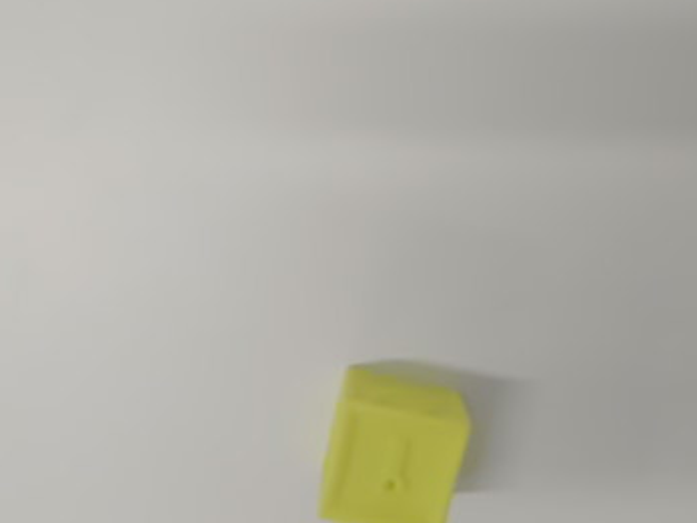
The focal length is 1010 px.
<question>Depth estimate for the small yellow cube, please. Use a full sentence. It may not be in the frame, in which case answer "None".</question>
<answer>The camera sees the small yellow cube at a depth of 41.8 cm.</answer>
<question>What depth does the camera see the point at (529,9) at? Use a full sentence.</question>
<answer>The point at (529,9) is at a depth of 43.5 cm.</answer>
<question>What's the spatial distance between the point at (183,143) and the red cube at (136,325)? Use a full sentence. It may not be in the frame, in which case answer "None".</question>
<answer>None</answer>
